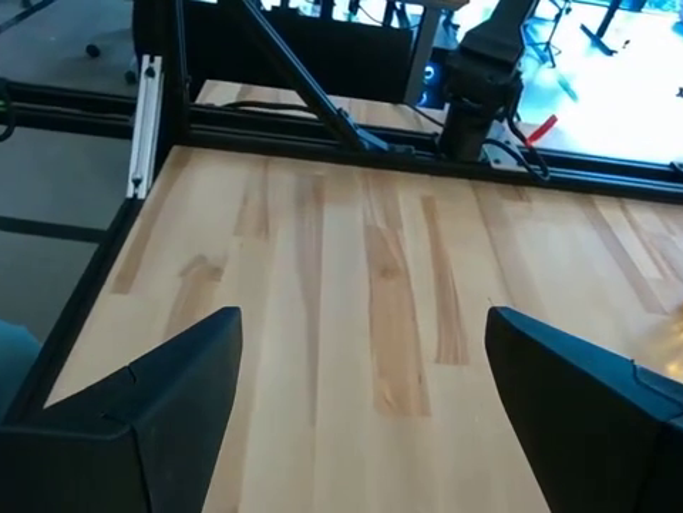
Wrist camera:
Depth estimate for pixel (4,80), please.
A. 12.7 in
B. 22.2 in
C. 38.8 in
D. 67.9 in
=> B
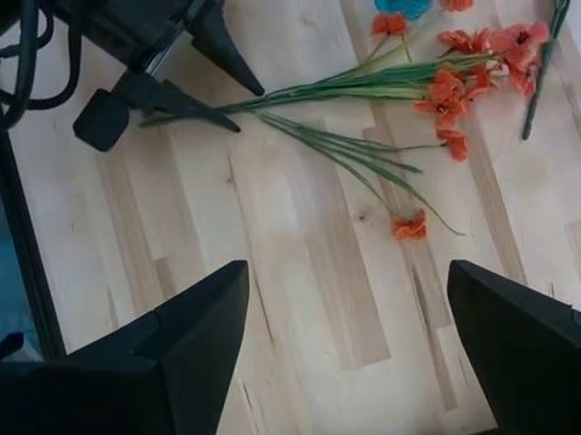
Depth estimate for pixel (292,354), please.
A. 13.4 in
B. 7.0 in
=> A
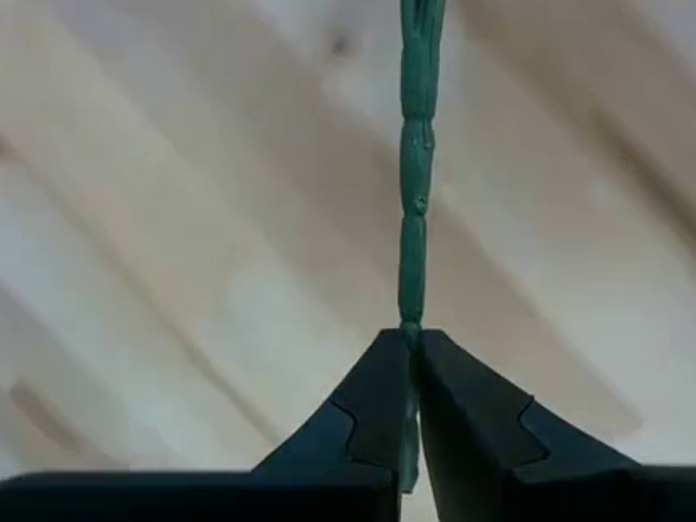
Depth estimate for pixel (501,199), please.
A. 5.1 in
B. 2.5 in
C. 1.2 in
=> A
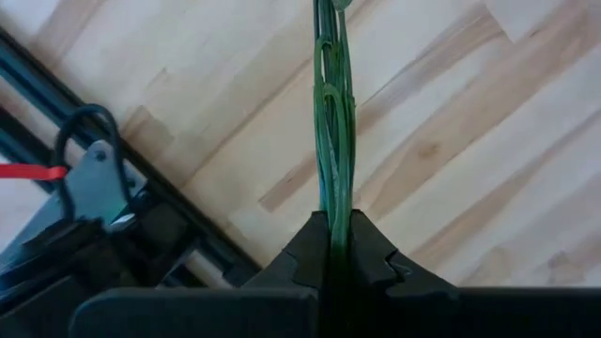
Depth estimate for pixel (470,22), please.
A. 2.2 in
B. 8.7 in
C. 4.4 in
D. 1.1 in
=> B
